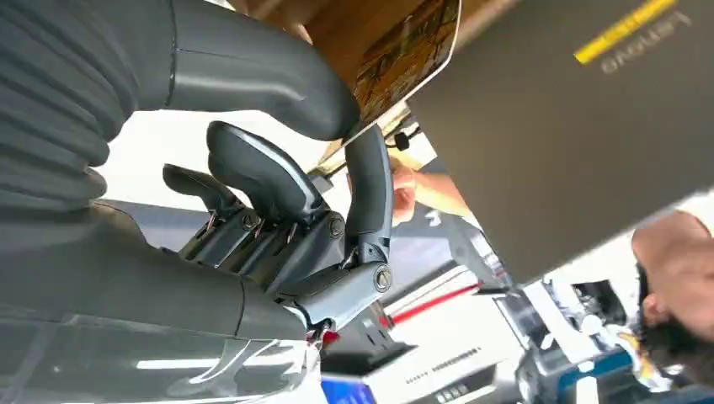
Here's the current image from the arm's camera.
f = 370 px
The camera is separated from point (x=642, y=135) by 0.261 m.
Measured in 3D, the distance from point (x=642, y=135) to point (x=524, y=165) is 0.081 m.
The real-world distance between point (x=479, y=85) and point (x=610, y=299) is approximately 1.669 m.
